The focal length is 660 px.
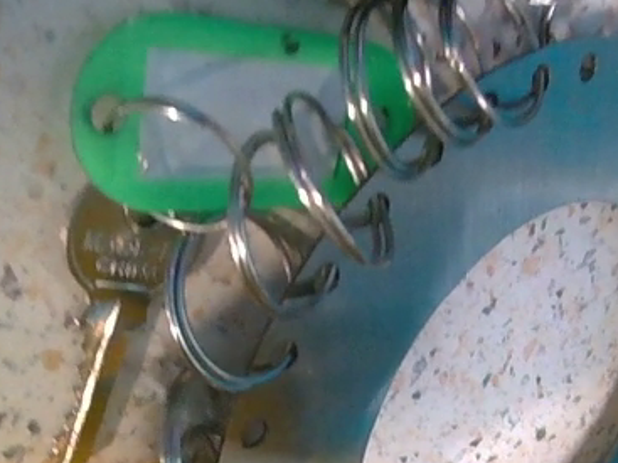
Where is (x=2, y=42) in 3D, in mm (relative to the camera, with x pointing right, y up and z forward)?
(-31, 19, 64)

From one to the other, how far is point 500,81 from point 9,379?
76 millimetres

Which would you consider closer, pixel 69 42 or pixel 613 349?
pixel 69 42

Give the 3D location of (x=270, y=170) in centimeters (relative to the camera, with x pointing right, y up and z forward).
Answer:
(-0.5, 0.7, 8.2)

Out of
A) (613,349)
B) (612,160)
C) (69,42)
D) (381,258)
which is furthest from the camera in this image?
(613,349)

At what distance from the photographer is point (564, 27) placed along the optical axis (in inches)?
4.32

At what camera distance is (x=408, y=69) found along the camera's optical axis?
8.6 cm

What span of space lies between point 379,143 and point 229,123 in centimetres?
2.0

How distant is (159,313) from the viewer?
0.276 ft

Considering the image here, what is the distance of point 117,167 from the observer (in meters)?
0.071

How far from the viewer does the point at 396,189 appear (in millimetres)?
89

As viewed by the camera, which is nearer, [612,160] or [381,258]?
[381,258]

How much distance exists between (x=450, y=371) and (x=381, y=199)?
5.0cm

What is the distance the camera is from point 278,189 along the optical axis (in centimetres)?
8.4

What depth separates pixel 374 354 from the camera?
0.313 feet

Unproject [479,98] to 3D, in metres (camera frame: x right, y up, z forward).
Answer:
(0.023, 0.018, 0.093)

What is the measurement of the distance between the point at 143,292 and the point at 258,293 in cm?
1.4

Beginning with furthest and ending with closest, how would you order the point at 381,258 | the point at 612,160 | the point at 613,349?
the point at 613,349
the point at 612,160
the point at 381,258

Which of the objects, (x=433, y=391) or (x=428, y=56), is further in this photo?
(x=433, y=391)

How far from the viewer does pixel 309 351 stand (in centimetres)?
8.8

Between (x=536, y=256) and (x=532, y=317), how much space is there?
0.014m

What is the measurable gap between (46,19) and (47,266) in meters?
0.027

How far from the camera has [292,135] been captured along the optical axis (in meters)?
0.079
